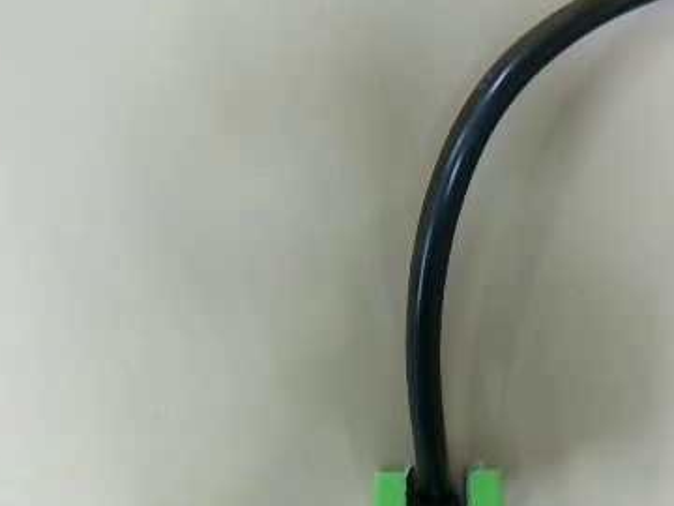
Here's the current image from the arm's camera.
Give me the depth of pixel (117,401). In centimeters, please. A rough figure will do. 15 cm
In this picture, how far from the camera is pixel (4,480) (centimeters)? A rough figure will do. 15 cm
What's the range from the camera to the bare counter at (103,147) (centimeters)? A rough figure will do. 14 cm
what's the real distance pixel (118,465) to the bare counter at (103,147)
In centimeters, please. A rough figure will do. 7 cm
What is the direct line distance between pixel (673,304) and pixel (163,212) (centimeters)? A rough figure will do. 11 cm
For this image, determine the depth of pixel (163,212). In centimeters, please. A rough figure will do. 14 cm
